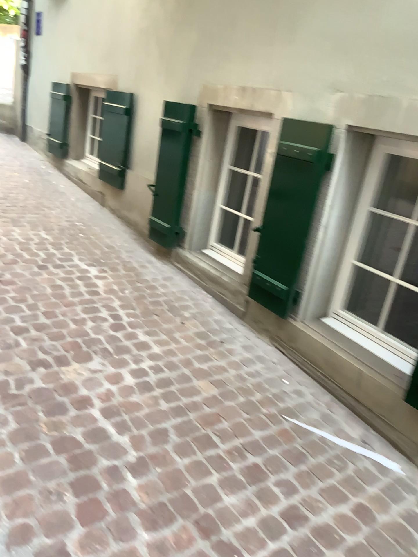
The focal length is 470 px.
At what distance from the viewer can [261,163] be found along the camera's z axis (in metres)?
3.44

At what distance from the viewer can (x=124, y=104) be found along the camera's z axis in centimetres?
409

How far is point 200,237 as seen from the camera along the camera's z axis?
3.49m

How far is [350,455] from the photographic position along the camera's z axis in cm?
193

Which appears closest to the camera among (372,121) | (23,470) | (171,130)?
(23,470)

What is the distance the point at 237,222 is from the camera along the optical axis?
136 inches

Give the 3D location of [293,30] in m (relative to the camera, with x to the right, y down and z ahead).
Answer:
(0.44, -1.25, 2.41)

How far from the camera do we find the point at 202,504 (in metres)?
1.56

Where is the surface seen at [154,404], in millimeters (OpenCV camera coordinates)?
(-231, 569, 1999)

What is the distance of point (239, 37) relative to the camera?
2.78 metres

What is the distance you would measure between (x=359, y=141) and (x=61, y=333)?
179 cm

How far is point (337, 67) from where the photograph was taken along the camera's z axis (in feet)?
7.41

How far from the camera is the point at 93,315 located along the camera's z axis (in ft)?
8.54

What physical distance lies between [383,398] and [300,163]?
1.21m

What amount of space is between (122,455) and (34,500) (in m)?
0.34

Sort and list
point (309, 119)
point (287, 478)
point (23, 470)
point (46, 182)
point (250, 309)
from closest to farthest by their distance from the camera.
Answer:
point (23, 470) < point (287, 478) < point (309, 119) < point (250, 309) < point (46, 182)

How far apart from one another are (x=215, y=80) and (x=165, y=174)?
731mm

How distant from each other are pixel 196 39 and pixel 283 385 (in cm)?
237

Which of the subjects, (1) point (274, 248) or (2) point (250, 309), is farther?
(2) point (250, 309)

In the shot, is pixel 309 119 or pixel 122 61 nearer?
pixel 309 119

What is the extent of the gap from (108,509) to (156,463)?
261mm

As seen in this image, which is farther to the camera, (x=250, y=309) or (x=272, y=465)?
(x=250, y=309)

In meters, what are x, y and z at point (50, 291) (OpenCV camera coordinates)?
(-0.94, 0.11, 2.76)
